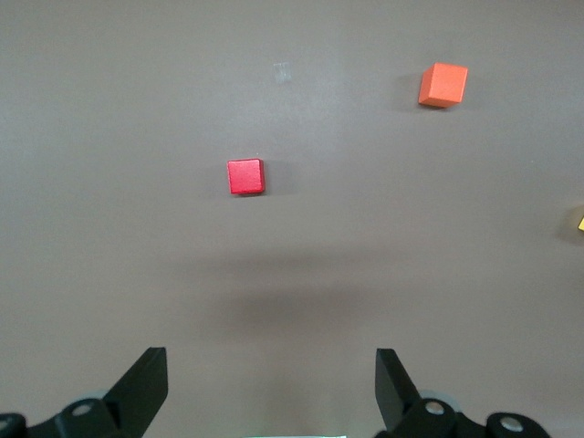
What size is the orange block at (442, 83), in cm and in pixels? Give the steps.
Physical size ≈ 6.3 cm
Opposite edges: (438, 107), (447, 64)
Size in pixels = √((447 - 438)² + (107 - 64)²) = 44 px
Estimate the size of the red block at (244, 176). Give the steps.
Physical size ≈ 5.4 cm
Opposite edges: (228, 178), (264, 175)
Size in pixels = √((264 - 228)² + (178 - 175)²) = 36 px
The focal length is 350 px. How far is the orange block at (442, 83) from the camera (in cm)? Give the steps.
Depth = focal length × physical size / size in pixels = 350 × 6.3 / 44 = 50.1 cm
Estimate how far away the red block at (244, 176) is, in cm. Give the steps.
Depth = focal length × physical size / size in pixels = 350 × 5.4 / 36 = 52.5 cm
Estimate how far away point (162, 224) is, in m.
0.583
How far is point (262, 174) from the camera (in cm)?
55.0
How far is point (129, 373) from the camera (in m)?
0.127
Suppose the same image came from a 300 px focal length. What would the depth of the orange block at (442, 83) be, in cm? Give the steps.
Depth = focal length × physical size / size in pixels = 300 × 6.3 / 44 = 43.0 cm
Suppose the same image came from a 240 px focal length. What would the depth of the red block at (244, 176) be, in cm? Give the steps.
Depth = focal length × physical size / size in pixels = 240 × 5.4 / 36 = 36.0 cm
